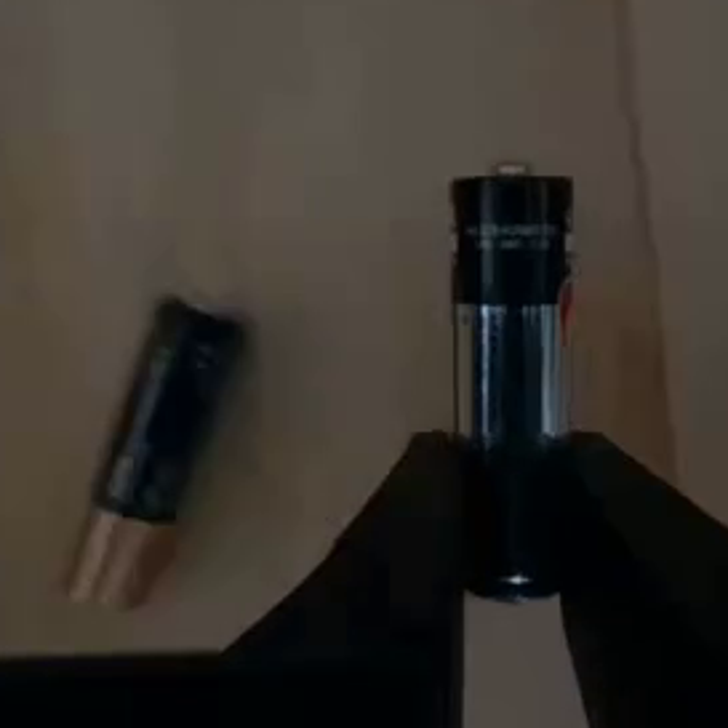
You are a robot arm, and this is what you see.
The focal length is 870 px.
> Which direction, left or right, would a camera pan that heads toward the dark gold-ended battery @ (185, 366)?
left
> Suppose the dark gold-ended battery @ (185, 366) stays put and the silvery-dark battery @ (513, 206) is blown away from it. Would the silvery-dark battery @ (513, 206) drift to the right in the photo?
yes
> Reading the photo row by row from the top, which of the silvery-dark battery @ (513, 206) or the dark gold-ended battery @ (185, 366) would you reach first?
the silvery-dark battery
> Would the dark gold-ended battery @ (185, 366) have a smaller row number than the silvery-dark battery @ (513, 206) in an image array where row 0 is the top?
no
